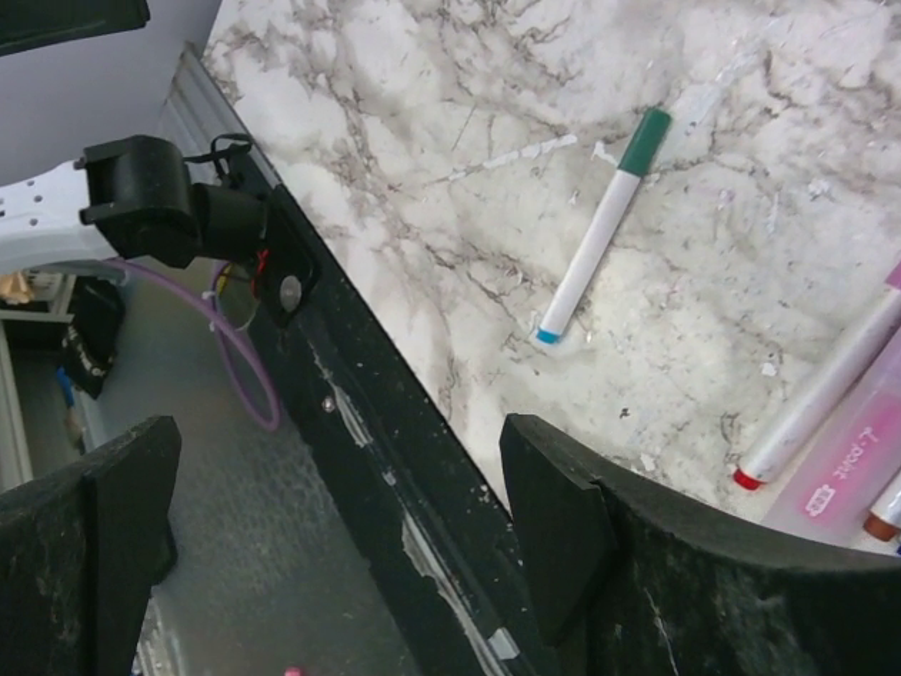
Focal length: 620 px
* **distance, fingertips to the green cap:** 0.229 m
